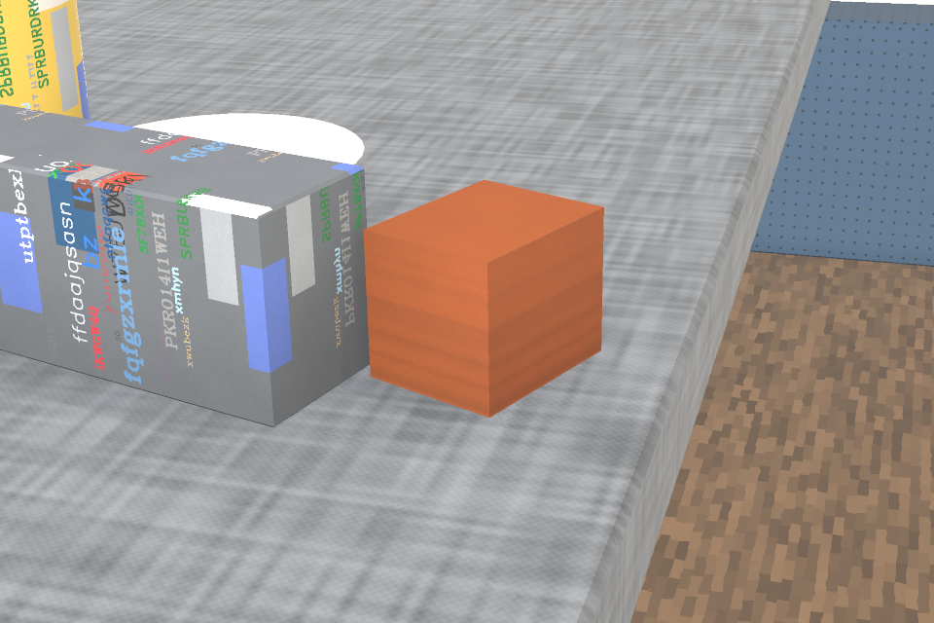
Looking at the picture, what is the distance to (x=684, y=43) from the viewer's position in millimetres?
634

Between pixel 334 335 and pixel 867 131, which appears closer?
pixel 334 335

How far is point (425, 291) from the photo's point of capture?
318 mm

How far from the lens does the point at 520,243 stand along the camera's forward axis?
0.314 metres

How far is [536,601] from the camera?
10.05 inches

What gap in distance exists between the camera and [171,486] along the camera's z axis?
0.964ft

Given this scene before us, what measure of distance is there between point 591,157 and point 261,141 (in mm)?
107

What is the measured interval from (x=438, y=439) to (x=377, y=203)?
15.2cm

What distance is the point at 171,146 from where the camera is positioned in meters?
0.341

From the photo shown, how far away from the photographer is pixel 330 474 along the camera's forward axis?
0.297 meters

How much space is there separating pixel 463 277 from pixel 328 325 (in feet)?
0.113

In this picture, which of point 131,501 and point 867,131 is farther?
point 867,131

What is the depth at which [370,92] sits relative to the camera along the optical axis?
568 mm

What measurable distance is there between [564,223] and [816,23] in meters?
0.450

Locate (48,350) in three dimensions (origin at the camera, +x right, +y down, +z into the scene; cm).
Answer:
(-9.7, 0.9, 34.5)

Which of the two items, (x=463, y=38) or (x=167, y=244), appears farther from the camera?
(x=463, y=38)

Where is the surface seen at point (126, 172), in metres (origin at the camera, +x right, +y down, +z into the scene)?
(-0.074, -0.030, 0.323)

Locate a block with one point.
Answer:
(484,294)
